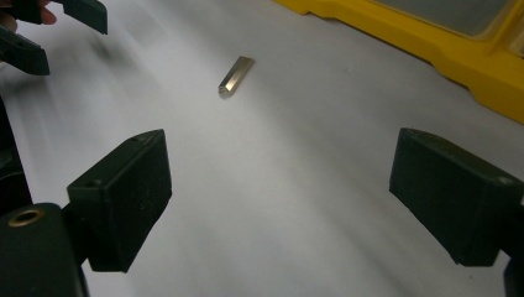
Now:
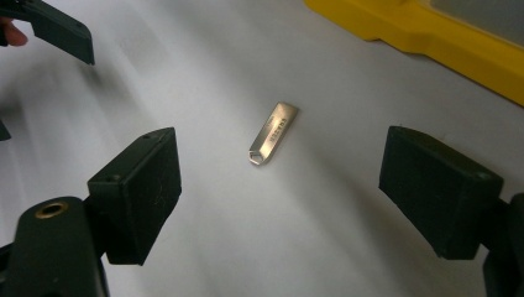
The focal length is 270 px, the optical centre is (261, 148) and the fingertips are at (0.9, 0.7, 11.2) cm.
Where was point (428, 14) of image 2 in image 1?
out of view
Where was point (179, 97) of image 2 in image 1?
[171, 60]
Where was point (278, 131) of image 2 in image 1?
[239, 74]
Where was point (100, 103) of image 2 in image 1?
[110, 70]
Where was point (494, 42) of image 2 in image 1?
[368, 3]
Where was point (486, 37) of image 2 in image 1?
[364, 0]
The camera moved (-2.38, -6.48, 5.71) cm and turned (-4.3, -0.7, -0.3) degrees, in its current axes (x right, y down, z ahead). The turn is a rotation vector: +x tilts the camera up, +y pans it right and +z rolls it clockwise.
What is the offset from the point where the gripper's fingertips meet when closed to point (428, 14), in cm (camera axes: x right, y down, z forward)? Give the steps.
Same point in image 1: out of view, so can't triangulate
Depth ≈ 12.4 cm
Right of the camera = (x - centre x) * depth / focal length = (428 - 261) * 12.4 / 270 = 7.7 cm
Down from the camera = (y - centre y) * depth / focal length = (14 - 148) * 12.4 / 270 = -6.2 cm
Offset = (right, down, depth) - fingertips = (7.7, -6.2, 12.4) - (0.9, 0.7, 11.2) = (6.8, -6.9, 1.2) cm
Between the fingers? no
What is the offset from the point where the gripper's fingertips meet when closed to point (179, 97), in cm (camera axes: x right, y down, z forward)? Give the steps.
Same point in image 1: (171, 60)
Lens distortion: small
With the camera's turn undone = (171, 60) rotated by (4.3, 0.7, 0.3) degrees = (173, 37)
Parallax in y = 37 - 97 = -60 px
Pixels from centre = 37 - 148 = -111 px
Depth = (focal length * move down - pixels from centre * move ahead) / parallax = (270 * (-6.48) - (-111) * 5.71) / (-60) = (-1749.6 - (-633.81)) / (-60) = -1115.79 / (-60) = 18.6 cm
Right of the camera = (x - centre x) * depth / focal length = (179 - 261) * 18.6 / 270 = -5.6 cm
Down from the camera = (y - centre y) * depth / focal length = (97 - 148) * 18.6 / 270 = -3.5 cm
Offset = (right, down, depth) - fingertips = (-5.6, -3.5, 18.6) - (0.9, 0.7, 11.2) = (-6.5, -4.2, 7.4) cm
Between the fingers? no
